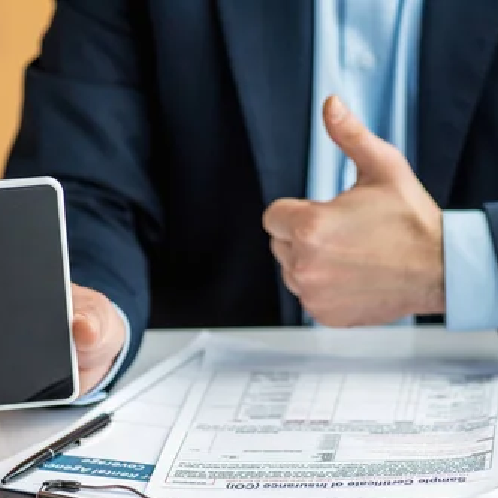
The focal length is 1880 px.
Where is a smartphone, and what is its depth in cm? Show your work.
Position in the image: (15, 293)
Edge pixels: (3, 183), (27, 407)
Apparent span = √((27 - 3)² + (407 - 183)²) = 225 px
Real span ≈ 14.2 cm
Distance = focal length × real span / apparent span = 1880 × 14.2 / 225 = 118.6 cm
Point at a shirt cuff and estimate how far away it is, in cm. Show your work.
Position in the image: (473, 274)
Edge pixels: (461, 211), (482, 329)
Apparent span = √((482 - 461)² + (329 - 211)²) = 120 px
Real span ≈ 8.6 cm
Distance = focal length × real span / apparent span = 1880 × 8.6 / 120 = 134.7 cm
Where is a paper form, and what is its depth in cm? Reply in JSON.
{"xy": [335, 431], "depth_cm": 119.5}
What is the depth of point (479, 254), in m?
1.342
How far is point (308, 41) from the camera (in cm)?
155.6
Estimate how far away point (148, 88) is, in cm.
161.2
